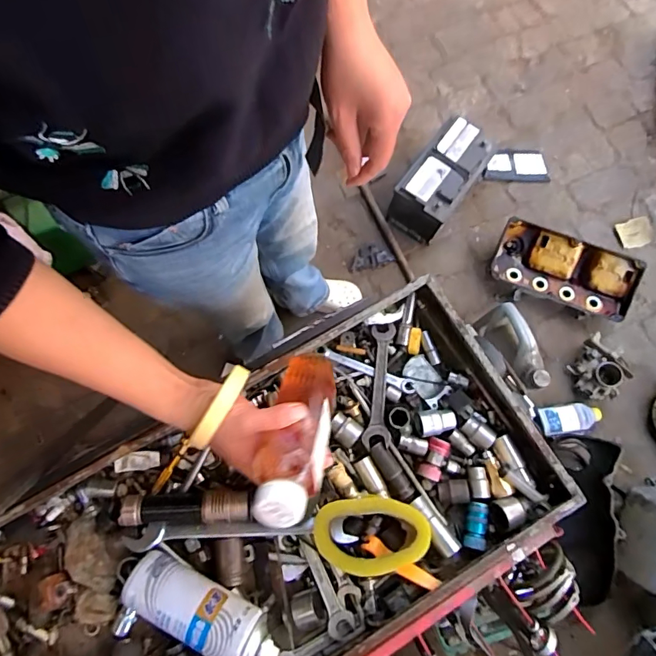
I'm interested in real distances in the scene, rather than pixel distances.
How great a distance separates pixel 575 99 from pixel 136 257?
165.8cm

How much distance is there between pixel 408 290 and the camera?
0.63 metres

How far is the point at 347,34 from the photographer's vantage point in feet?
1.24

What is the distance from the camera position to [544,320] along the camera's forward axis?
1.36 meters

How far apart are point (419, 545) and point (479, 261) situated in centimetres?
104.1

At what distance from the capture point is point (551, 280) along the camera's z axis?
1.36 meters

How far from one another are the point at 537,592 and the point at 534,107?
1516 millimetres

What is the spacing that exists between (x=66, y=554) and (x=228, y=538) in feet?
0.66

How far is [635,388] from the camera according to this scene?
1327 mm

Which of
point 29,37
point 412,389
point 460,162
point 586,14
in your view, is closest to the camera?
point 29,37

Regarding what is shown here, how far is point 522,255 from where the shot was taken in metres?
1.37

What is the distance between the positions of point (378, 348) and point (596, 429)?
3.091ft

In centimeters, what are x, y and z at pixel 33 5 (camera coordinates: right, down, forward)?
(-9.9, -10.8, 15.5)

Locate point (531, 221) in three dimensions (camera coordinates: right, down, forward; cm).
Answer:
(61.5, -32.1, 139.8)

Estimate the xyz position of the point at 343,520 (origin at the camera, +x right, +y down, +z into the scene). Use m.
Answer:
(0.020, 0.243, 0.583)

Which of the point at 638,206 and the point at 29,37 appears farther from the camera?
the point at 638,206

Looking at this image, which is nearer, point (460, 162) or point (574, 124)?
point (460, 162)

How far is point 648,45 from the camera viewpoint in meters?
1.64

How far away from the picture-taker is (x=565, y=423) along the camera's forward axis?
1261mm

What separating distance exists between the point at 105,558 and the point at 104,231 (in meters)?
0.40

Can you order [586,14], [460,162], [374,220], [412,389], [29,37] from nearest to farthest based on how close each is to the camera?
[29,37], [412,389], [460,162], [374,220], [586,14]

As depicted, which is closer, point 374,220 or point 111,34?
point 111,34

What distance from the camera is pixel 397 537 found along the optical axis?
22.82 inches
